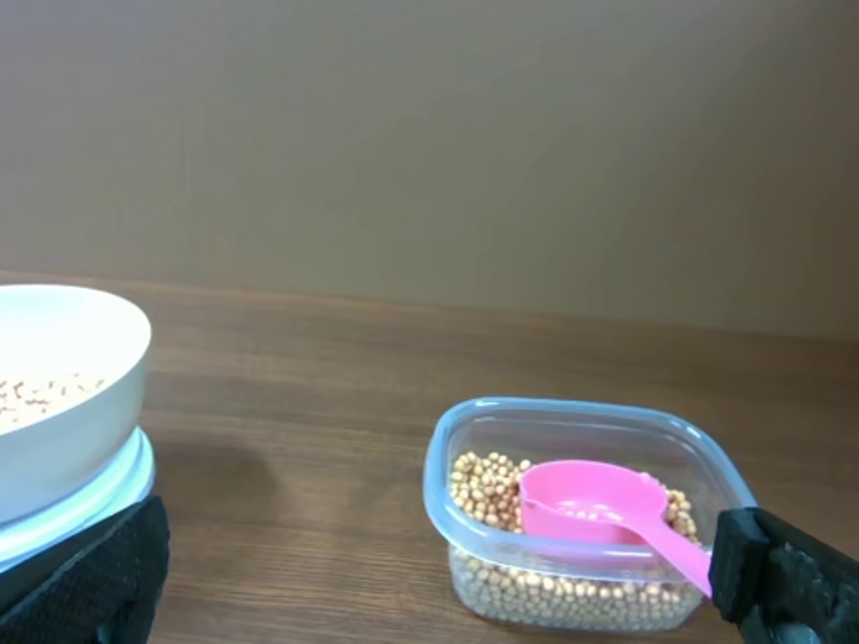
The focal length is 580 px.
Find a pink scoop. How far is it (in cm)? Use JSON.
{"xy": [589, 501], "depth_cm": 31.9}
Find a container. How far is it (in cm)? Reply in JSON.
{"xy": [530, 580], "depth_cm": 26.3}
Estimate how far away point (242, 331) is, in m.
0.544
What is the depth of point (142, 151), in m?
0.570
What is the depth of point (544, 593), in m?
0.267
